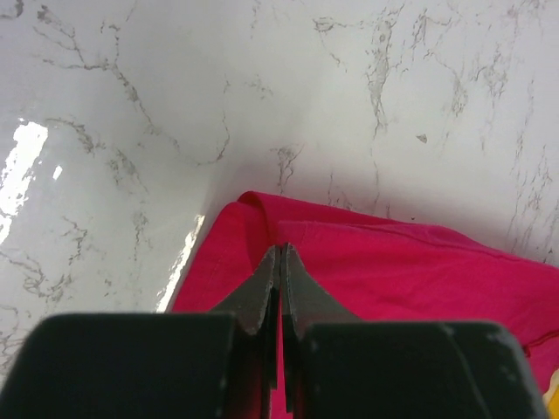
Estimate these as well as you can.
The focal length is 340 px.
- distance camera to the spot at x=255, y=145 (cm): 18.5
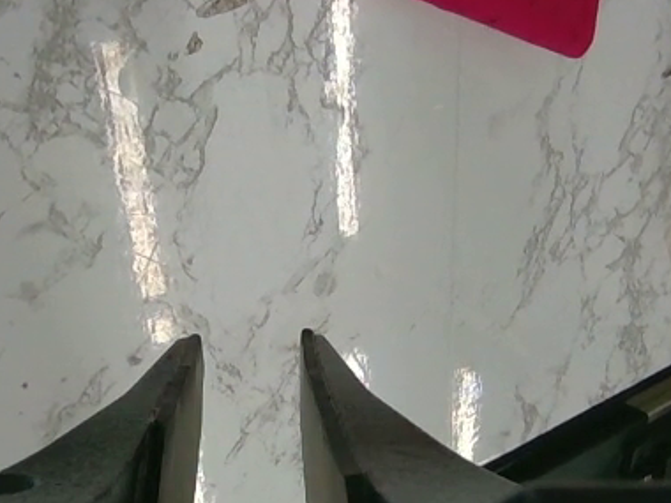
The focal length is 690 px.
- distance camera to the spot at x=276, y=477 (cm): 35.1
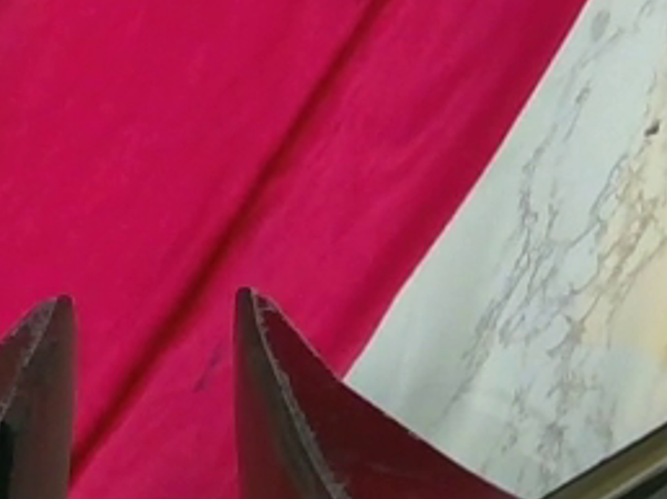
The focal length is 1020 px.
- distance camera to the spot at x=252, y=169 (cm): 29.9
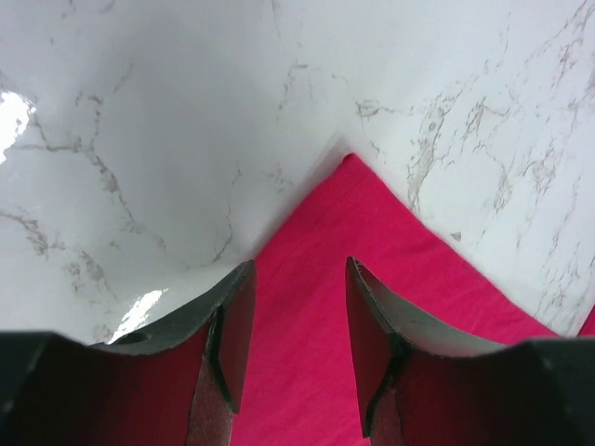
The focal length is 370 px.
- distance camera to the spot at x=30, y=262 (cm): 11.6
